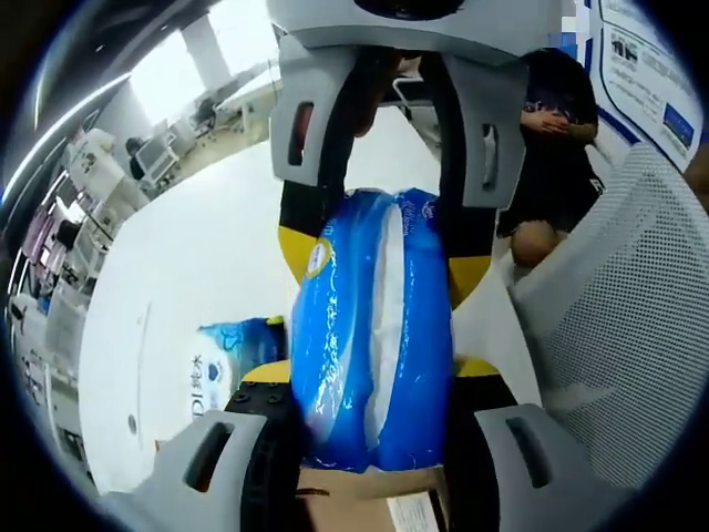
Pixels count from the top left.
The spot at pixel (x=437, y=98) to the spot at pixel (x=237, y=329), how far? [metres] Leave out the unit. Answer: 0.223
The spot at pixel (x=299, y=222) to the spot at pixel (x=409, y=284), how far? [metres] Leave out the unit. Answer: 0.055
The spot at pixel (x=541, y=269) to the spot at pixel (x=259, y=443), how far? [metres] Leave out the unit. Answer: 0.245
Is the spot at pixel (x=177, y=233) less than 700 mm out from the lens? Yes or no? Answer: Yes.
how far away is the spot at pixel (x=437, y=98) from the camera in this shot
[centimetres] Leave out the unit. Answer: 7.3
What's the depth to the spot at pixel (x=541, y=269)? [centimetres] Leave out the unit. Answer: 18.1
